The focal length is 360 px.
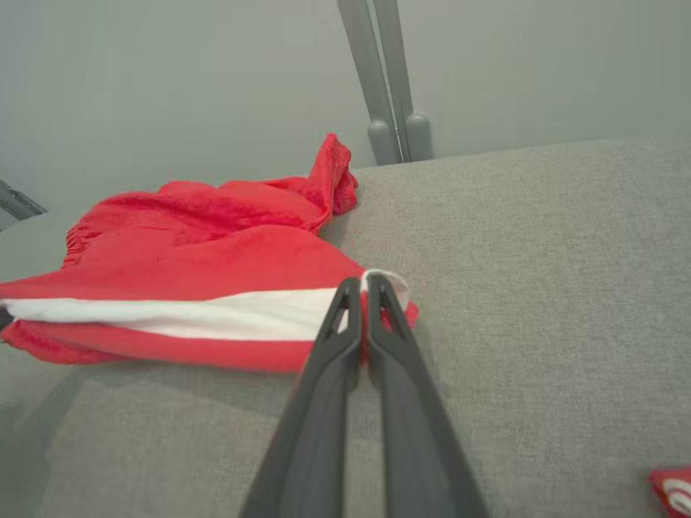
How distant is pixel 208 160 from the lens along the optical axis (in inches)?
29.07

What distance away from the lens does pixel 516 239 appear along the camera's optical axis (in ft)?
0.86

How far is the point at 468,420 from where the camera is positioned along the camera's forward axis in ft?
0.66

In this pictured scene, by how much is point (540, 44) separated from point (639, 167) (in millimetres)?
289

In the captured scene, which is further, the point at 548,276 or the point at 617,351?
the point at 548,276

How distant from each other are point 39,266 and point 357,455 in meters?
0.45

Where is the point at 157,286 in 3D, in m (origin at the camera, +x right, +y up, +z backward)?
(-0.117, -0.017, -0.223)

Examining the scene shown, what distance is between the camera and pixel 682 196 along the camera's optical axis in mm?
249

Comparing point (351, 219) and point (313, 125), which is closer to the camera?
point (351, 219)

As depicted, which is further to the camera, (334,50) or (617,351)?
(334,50)

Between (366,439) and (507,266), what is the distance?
150mm

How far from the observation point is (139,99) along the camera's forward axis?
2.089 feet

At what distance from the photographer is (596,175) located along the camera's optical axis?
283mm

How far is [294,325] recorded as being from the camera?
17.7 cm

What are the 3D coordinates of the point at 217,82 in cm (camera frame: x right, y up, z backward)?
(-21.3, 29.3, -58.7)

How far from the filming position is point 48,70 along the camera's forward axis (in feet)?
2.00

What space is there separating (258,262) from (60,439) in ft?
0.71

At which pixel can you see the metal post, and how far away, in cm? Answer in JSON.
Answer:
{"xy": [394, 71], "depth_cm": 53.7}
